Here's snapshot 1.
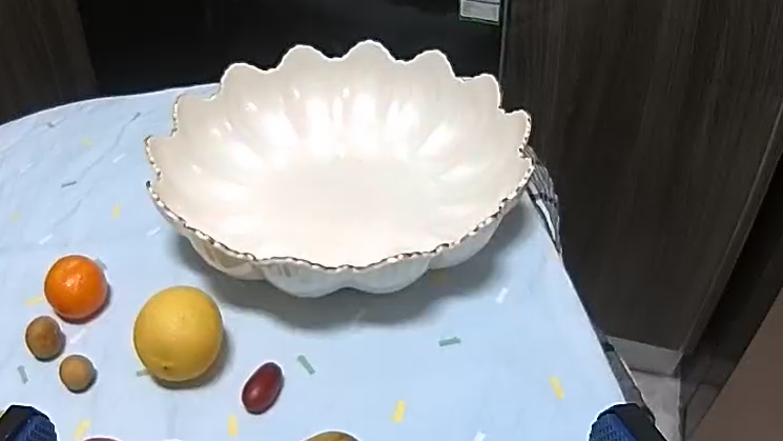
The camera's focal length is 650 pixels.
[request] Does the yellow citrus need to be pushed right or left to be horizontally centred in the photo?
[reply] right
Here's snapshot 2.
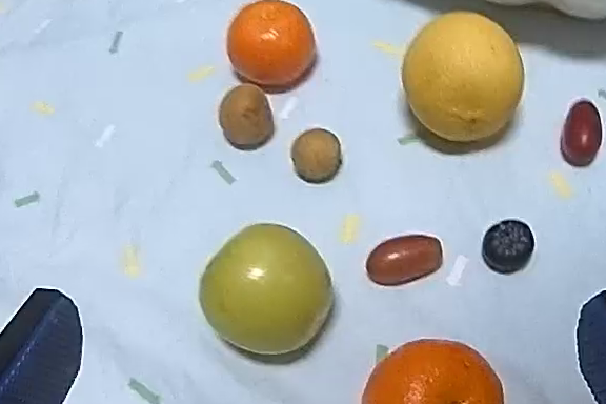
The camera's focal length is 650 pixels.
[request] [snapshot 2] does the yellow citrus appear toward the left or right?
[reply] right
